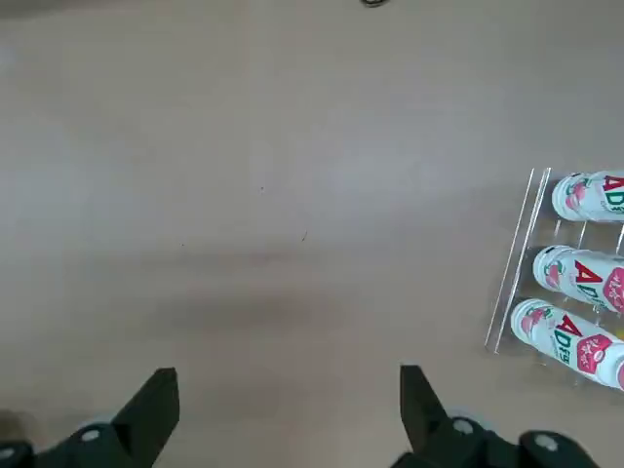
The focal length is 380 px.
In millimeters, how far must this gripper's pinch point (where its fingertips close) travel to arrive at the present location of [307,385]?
487

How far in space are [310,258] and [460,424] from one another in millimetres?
496

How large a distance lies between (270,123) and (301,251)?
20.1 cm

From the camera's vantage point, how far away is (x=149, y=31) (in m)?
0.57

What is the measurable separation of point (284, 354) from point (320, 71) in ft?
1.45

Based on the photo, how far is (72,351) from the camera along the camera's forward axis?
612 millimetres

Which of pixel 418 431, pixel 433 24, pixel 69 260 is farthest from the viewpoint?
pixel 69 260

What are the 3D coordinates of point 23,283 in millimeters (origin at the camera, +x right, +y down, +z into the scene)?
(-469, 77, 606)

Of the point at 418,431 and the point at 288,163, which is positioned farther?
the point at 288,163

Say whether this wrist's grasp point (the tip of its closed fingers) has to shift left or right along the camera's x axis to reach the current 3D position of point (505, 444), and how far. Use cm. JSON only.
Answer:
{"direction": "right", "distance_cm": 5.9}

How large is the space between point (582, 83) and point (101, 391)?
35.12 inches

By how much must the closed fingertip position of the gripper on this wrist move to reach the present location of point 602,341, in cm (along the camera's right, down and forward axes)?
(33.2, 6.4, 26.4)

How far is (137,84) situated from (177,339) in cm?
40.4

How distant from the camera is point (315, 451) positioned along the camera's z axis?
61.4cm

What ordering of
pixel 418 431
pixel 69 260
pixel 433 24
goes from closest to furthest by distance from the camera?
pixel 418 431 < pixel 433 24 < pixel 69 260

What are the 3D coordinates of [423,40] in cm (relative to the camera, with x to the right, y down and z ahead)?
(16.5, -29.2, 56.0)

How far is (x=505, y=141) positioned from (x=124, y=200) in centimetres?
59.4

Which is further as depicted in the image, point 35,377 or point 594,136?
point 35,377

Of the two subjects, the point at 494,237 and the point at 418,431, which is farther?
the point at 494,237

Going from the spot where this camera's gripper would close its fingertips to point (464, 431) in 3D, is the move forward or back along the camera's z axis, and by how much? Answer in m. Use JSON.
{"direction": "back", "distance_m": 0.063}

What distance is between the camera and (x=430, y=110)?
56.7 cm

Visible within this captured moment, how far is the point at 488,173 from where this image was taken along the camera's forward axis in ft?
1.88

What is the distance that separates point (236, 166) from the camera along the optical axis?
0.58m

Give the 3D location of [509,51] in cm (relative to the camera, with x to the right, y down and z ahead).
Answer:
(29.2, -27.5, 55.7)

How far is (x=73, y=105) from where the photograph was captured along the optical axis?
580mm

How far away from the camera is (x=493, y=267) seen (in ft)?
1.91

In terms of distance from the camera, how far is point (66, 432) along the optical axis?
24.48 inches
